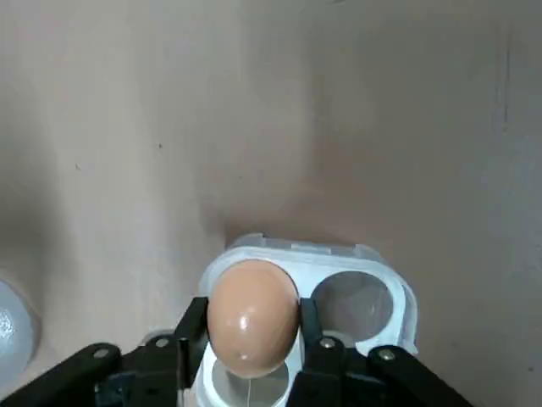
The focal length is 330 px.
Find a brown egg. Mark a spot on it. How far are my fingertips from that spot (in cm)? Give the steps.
Where the fingertips would meet: at (255, 314), depth ≈ 15.6 cm
Brown egg: at (251, 314), depth ≈ 13.4 cm
Ahead = object depth - fingertip depth = 13.4 - 15.6 = -2.2 cm
Right of the fingertips ≈ 0.0 cm
Down from the fingertips ≈ -0.7 cm
Straight-line distance = √(ahead² + right² + down²) = √((-2.2)² + 0.0² + (-0.7)²) = 2.3 cm
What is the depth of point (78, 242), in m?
0.20
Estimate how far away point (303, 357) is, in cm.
11.8
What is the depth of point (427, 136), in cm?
16.8
